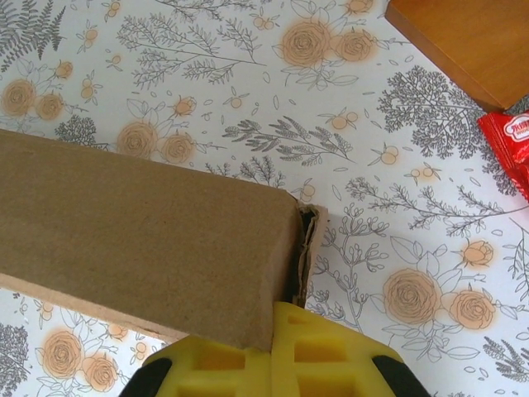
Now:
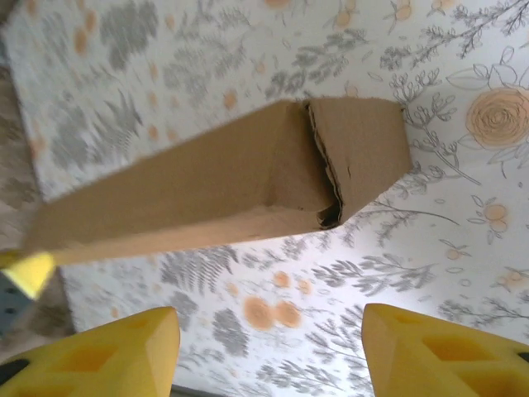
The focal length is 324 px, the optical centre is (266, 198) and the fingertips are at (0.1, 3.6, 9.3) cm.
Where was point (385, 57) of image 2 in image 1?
[354, 183]
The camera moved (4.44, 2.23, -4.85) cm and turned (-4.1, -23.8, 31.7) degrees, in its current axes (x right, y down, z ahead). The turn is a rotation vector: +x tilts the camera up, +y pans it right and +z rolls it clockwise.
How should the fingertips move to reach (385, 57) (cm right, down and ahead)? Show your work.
In image 1: (354, 183)
Lens distortion: small
Corrected for the turn = (354, 183) rotated by (4.1, 23.8, -31.7) degrees = (486, 58)
Parallax in x = 486 − 385 = 101 px
Pixels from centre = 486 − 266 = 220 px
Depth = (focal length × move right − pixels from centre × move ahead) / parallax = (324 × 4.44 − 220 × (-4.85)) / 101 = (1438.56 − (-1067)) / 101 = 2505.56 / 101 = 24.8 cm
Right of the camera = (x − centre x) × depth / focal length = (385 − 266) × 24.8 / 324 = 9.1 cm
Down from the camera = (y − centre y) × depth / focal length = (57 − 198) × 24.8 / 324 = -10.8 cm
Offset = (right, down, depth) − fingertips = (9.1, -10.8, 24.8) − (0.1, 3.6, 9.3) = (9.0, -14.4, 15.5) cm
Between the fingers? no
